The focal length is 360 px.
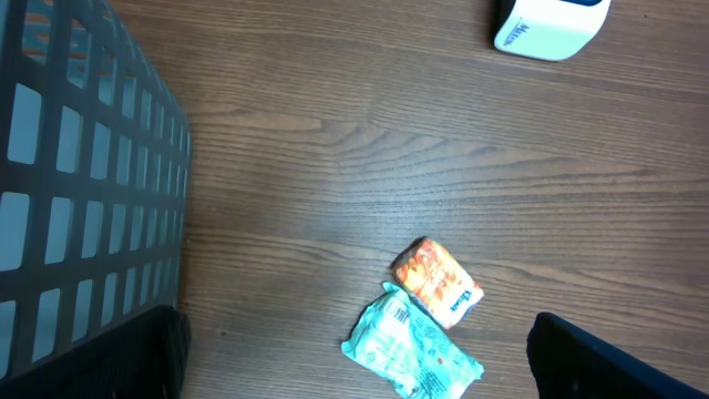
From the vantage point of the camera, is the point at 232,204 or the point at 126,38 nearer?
the point at 126,38

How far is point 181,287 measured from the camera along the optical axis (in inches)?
13.53

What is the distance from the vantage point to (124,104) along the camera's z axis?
0.191 m

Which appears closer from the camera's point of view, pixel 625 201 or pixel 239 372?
pixel 239 372

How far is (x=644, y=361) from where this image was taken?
0.380 meters

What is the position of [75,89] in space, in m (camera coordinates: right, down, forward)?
(-0.116, -0.046, 0.148)

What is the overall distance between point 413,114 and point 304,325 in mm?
241

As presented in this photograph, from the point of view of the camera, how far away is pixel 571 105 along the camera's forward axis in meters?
0.394

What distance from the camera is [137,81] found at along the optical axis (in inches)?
8.16

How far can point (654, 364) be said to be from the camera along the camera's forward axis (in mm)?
381

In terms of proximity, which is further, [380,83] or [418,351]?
[380,83]

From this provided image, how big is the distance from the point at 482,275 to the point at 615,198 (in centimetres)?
17.4

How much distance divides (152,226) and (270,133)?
15.8 centimetres

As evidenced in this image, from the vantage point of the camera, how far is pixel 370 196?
367 mm

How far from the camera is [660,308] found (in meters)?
0.386

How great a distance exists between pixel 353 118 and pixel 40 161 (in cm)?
27.6

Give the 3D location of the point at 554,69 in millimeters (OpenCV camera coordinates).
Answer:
(220, -145, 395)

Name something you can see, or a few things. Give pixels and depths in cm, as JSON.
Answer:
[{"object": "black basket", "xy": [89, 165], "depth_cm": 16.0}]
